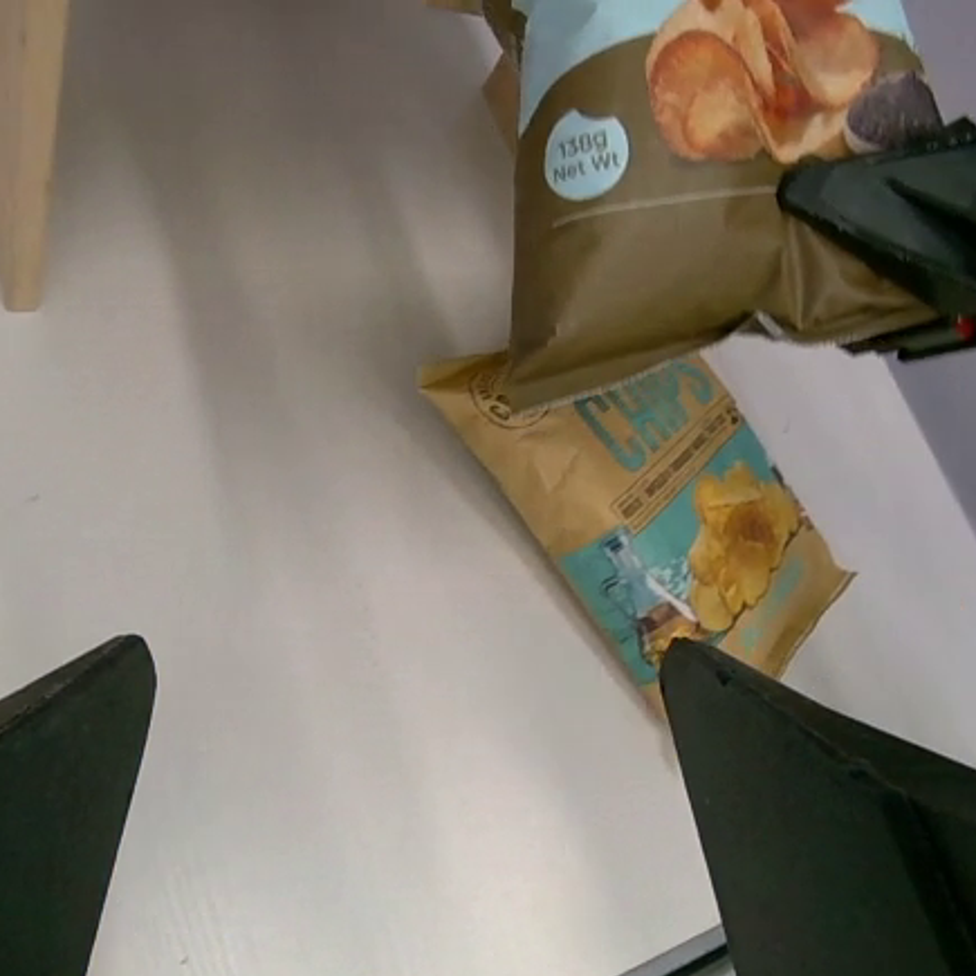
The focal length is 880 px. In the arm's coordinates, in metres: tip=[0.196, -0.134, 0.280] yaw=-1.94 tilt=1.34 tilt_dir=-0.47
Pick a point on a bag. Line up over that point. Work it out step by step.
Bag: pixel (642, 483)
Going straight down, the gripper lands at: (159, 846)
Offset right in the picture ~ 0.220 m
Offset up in the picture ~ 0.198 m
Picture right, in the arm's axes = (cos(yaw), sin(yaw)) = (cos(-1.94), sin(-1.94)) = (-0.361, -0.933)
Picture up, in the arm's axes = (-sin(yaw), cos(yaw)) = (0.933, -0.361)
Move = offset right * picture right + offset up * picture up = 0.220 * (-0.361, -0.933) + 0.198 * (0.933, -0.361) = (0.105, -0.277) m
Target = tip + move = (0.196, -0.134) + (0.105, -0.277) = (0.301, -0.411) m
Length of the move = sqrt(0.105**2 + (-0.277)**2) = 0.296 m
Lined up to begin with (within 0.02 m)? 0.296 >= 0.02, so no
